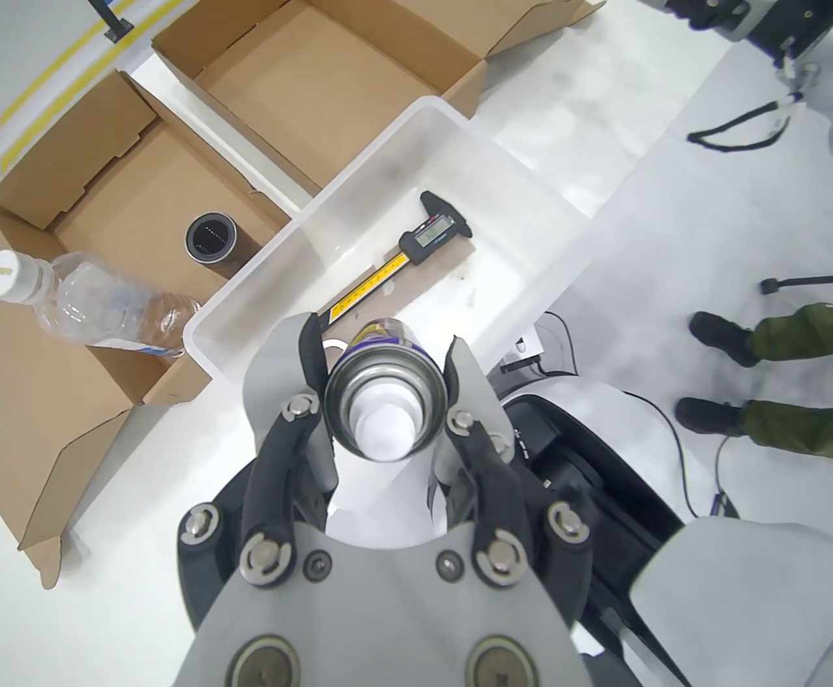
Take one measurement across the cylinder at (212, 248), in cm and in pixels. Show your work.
True size ≈ 4.8 cm
Edges: (199, 263), (237, 224)
Size in the image = √((237 − 199)² + (263 − 224)²) = 54 px
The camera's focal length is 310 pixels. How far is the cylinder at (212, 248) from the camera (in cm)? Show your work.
Distance = focal length × true size ÷ size in the image = 310 × 4.8 ÷ 54 = 27.6 cm
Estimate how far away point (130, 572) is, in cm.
31.2
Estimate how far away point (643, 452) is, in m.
0.666
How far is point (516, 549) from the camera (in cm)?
6.1
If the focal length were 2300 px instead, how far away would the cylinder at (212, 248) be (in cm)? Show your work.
Distance = focal length × true size ÷ size in the image = 2300 × 4.8 ÷ 54 = 204.4 cm
